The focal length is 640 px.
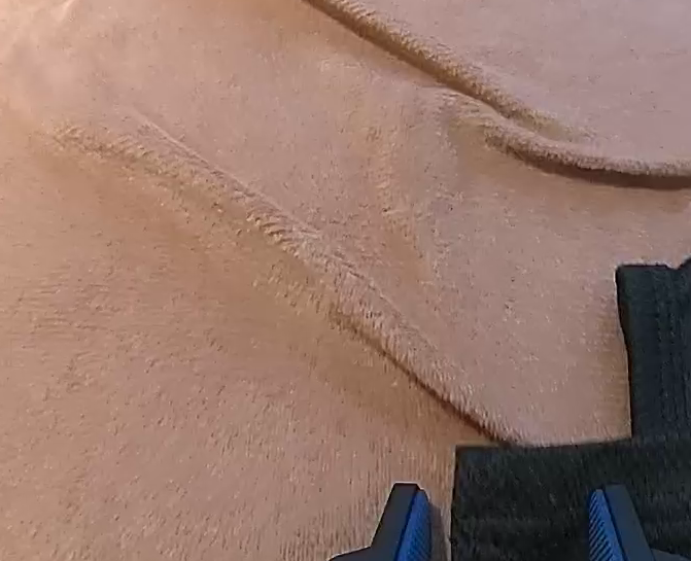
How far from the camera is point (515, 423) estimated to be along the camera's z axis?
4.57 inches

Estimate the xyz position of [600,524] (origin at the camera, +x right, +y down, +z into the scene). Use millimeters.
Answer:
(40, 40, 91)

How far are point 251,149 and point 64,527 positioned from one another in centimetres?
9.9

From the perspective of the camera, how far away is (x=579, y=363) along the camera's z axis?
0.122m

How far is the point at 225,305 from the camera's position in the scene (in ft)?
0.449

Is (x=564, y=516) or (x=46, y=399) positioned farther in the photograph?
(x=46, y=399)

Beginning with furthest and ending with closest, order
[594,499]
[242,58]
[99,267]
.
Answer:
[242,58] → [99,267] → [594,499]

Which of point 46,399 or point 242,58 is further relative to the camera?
point 242,58

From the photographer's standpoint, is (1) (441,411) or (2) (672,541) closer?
(2) (672,541)

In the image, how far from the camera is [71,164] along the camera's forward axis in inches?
6.58

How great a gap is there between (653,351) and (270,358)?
7.9 centimetres

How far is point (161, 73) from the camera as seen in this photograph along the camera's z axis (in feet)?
0.596

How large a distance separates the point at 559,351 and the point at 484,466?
3.0 centimetres

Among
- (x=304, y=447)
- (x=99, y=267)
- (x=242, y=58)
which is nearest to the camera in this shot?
(x=304, y=447)

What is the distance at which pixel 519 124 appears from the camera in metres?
0.155

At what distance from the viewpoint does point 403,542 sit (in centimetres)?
9.3

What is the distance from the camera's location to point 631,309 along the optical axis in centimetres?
12.4

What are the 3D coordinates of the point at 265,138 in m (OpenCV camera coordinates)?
(-0.022, -0.036, 0.161)

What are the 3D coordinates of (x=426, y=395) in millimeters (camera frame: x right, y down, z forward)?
(16, 23, 122)

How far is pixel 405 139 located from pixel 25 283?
0.103 m

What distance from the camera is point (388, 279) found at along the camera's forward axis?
0.135m

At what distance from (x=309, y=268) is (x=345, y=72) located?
6.5 centimetres
